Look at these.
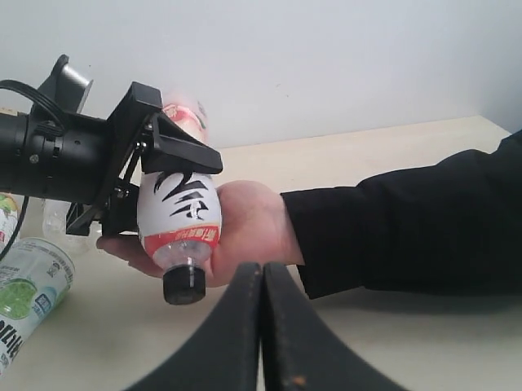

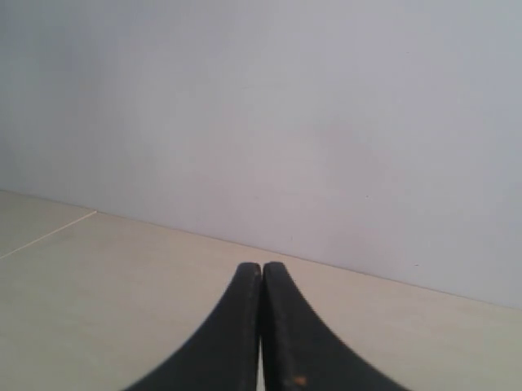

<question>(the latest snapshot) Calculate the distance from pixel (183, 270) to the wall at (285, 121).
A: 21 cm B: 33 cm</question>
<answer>B</answer>
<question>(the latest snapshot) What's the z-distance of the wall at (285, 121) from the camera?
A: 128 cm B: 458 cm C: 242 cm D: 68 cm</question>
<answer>D</answer>
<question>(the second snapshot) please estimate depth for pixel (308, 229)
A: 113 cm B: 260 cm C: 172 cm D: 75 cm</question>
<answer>D</answer>
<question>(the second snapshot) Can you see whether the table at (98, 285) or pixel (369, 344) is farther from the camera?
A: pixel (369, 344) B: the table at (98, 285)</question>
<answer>B</answer>
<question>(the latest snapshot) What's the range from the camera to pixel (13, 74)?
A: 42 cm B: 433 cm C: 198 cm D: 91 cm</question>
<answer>D</answer>
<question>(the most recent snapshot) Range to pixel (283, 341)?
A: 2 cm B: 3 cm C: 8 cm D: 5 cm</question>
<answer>C</answer>
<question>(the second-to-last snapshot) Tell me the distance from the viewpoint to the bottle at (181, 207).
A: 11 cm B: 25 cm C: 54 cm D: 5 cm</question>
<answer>B</answer>
